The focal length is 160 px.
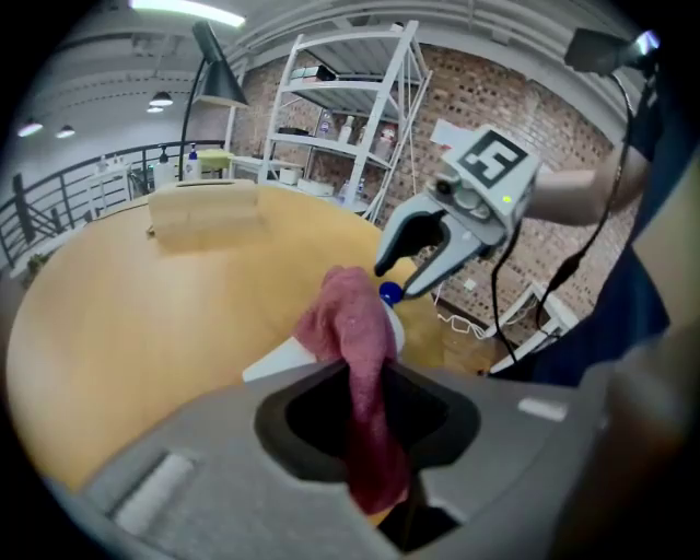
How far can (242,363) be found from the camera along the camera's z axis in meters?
0.129

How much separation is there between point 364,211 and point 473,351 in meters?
1.652

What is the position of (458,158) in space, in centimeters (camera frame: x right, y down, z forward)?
(8.9, -10.5, 11.2)

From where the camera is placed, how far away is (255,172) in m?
1.384

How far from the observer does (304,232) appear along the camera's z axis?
1.219 ft

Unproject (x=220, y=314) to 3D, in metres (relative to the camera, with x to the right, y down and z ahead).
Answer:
(-0.159, 0.043, 0.157)

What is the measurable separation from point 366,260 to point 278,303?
0.209 meters

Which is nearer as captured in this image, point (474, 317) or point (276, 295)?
point (276, 295)

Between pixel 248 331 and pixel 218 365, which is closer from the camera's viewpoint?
pixel 218 365

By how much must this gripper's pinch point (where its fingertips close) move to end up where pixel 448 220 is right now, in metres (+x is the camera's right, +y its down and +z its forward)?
(0.082, -0.110, 0.036)

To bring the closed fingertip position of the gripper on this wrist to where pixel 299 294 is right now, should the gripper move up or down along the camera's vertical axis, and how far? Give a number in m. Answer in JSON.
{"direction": "up", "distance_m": 0.029}

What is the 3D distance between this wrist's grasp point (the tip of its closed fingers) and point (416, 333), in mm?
149

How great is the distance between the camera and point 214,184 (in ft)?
0.870

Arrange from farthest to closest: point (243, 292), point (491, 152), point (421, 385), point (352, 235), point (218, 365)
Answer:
1. point (352, 235)
2. point (243, 292)
3. point (218, 365)
4. point (491, 152)
5. point (421, 385)

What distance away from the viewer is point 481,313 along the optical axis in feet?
4.953

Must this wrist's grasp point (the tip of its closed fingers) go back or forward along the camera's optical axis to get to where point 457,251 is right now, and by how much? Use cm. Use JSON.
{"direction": "forward", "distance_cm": 2.8}

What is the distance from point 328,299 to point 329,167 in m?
1.891

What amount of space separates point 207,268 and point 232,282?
55 mm

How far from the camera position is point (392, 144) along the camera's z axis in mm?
1103

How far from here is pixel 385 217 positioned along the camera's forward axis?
5.003ft

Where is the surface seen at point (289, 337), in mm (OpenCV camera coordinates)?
(-76, 67, 169)

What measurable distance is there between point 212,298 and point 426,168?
1.567 m

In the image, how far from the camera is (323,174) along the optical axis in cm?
161.9

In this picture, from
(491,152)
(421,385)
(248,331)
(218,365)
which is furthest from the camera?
(248,331)

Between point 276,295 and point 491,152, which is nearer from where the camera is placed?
point 491,152

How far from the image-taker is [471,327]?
5.153 ft

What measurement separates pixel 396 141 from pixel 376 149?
211 mm
